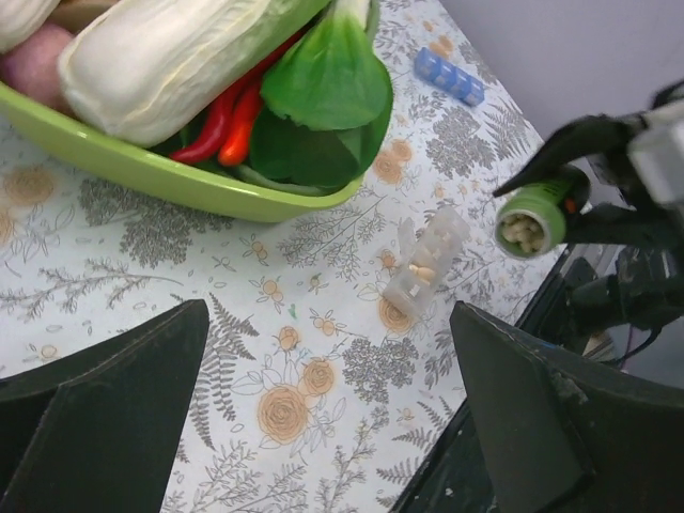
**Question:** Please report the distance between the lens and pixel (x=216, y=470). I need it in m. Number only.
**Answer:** 0.275

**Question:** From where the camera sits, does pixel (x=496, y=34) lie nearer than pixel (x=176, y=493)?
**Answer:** No

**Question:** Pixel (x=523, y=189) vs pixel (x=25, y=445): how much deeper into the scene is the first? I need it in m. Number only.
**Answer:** 0.264

